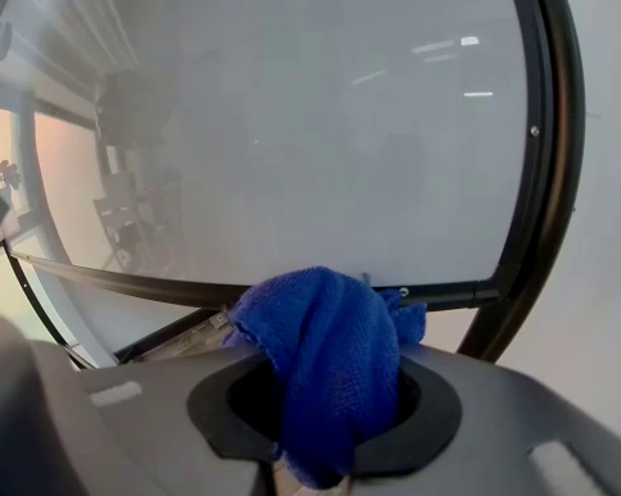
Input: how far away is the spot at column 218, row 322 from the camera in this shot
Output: about 52.1 inches
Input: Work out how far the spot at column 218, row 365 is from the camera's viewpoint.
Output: about 2.7 inches
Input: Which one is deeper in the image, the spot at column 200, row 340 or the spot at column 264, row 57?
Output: the spot at column 200, row 340
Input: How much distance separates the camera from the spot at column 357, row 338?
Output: about 2.8 inches
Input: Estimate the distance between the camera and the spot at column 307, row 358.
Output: about 2.8 inches
